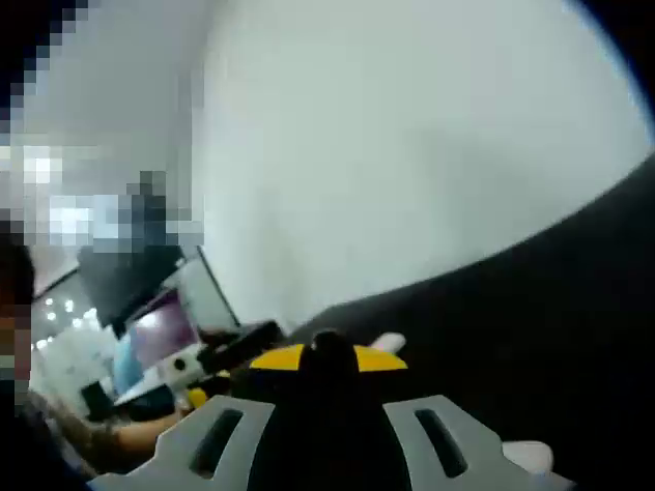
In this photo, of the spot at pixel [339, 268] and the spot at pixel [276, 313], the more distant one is the spot at pixel [276, 313].
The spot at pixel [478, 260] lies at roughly 37.8 centimeters from the camera.
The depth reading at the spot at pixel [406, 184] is 44.0 centimeters.
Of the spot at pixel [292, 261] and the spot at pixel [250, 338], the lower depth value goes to the spot at pixel [292, 261].
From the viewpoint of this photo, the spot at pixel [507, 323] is 16.2 centimeters away.
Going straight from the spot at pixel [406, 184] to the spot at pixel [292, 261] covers 57.9 centimeters.
